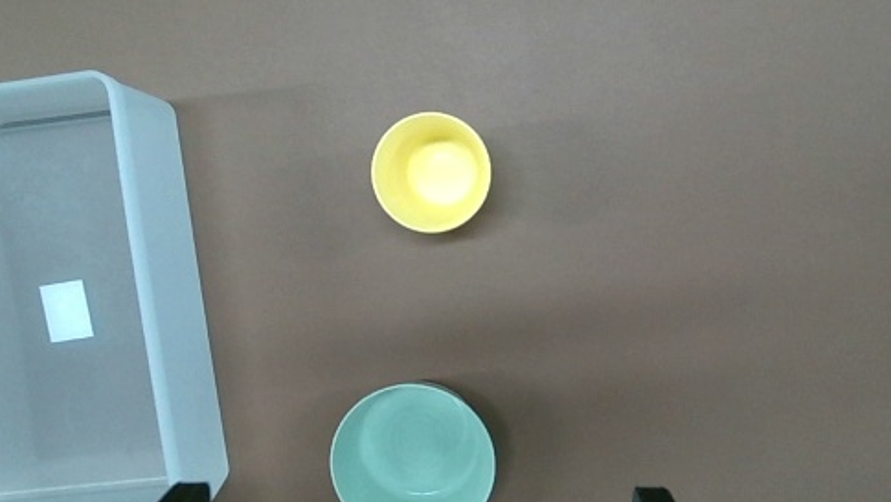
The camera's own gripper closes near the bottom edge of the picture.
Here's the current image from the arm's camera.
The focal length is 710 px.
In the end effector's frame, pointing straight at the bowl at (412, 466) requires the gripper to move down.
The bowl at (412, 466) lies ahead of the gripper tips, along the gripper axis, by 38.2 cm.
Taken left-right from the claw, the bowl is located 3.6 cm left.
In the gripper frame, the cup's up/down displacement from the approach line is 7.3 cm up.
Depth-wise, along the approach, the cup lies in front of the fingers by 37.8 cm.
